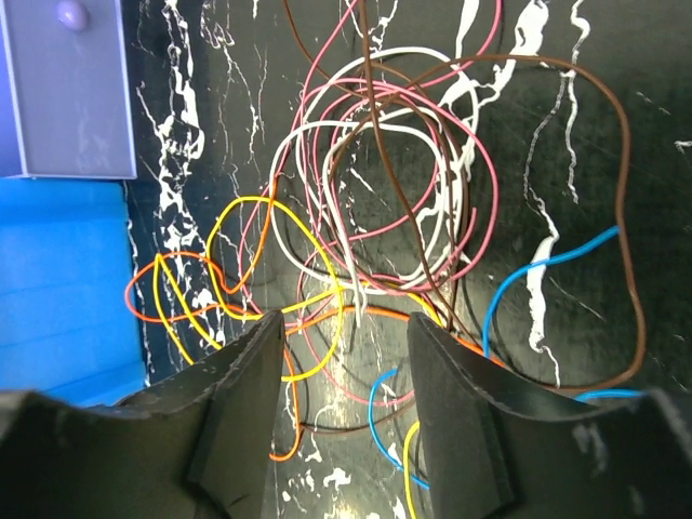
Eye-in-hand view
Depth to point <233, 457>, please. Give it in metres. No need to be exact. 0.08
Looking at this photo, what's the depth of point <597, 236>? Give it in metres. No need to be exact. 0.16
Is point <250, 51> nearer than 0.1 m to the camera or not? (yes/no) No.
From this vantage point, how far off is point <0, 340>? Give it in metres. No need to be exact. 0.28
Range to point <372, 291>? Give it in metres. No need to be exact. 0.22
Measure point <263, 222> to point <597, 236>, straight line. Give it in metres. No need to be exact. 0.18
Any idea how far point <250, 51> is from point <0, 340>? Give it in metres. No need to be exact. 0.25
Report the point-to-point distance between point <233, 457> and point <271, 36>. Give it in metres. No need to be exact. 0.23
